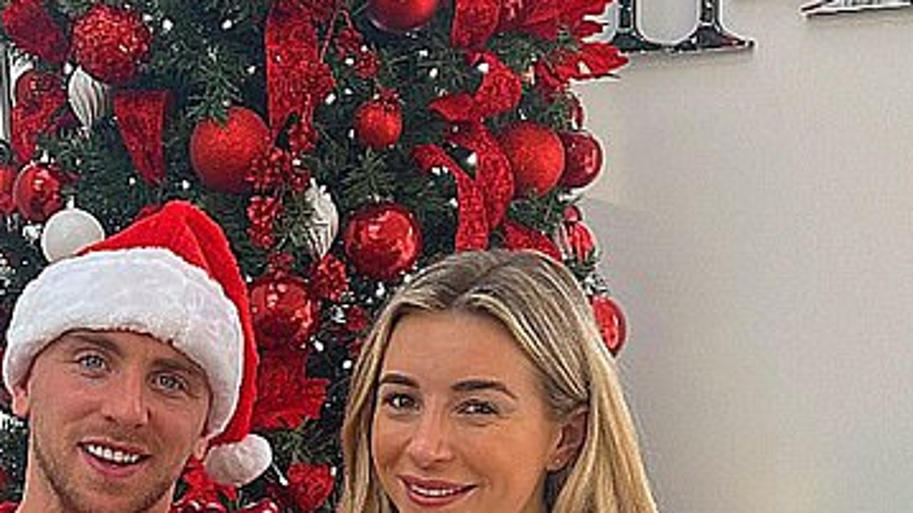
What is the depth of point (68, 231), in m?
2.26
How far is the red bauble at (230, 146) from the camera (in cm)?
220.3
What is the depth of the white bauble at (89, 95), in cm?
236.5
